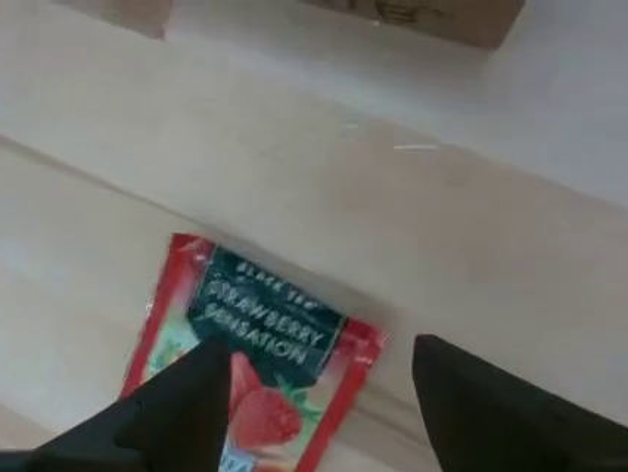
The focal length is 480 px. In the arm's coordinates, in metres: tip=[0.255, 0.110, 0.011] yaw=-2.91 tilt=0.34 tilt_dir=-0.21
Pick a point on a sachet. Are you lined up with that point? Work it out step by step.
Sachet: pixel (263, 354)
Where the gripper would land: (341, 322)
Offset right in the picture: about -0.021 m
Offset up in the picture: about -0.011 m
Picture right, in the arm's axes = (cos(yaw), sin(yaw)) = (cos(-2.91), sin(-2.91)) = (-0.973, -0.230)
Picture up, in the arm's axes = (-sin(yaw), cos(yaw)) = (0.230, -0.973)
Move = offset right * picture right + offset up * picture up = -0.021 * (-0.973, -0.230) + (-0.011) * (0.230, -0.973) = (0.018, 0.016) m
New position = tip + move = (0.255, 0.110) + (0.018, 0.016) = (0.273, 0.126) m
Distance to move = sqrt(0.018^2 + 0.016^2) = 0.024 m
Lined up (within 0.02 m)? 0.024 >= 0.02, so no
